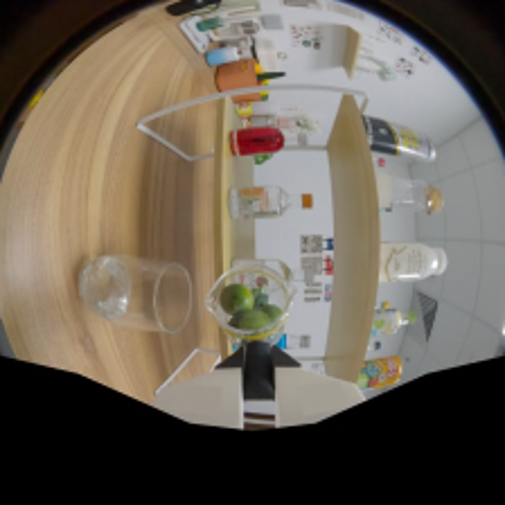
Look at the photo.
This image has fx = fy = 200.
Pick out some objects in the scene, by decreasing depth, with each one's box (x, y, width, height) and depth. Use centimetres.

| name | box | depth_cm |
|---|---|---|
| wooden shelf | [325, 95, 54, 286] | 22.8 |
| red bottle | [230, 126, 54, 30] | 21.7 |
| clear glass bottle | [228, 185, 85, 34] | 21.4 |
| clear glass bottle | [370, 309, 47, 29] | 20.0 |
| white bottle | [379, 243, 70, 39] | 18.6 |
| clear drinking glass | [79, 255, 113, 79] | 13.2 |

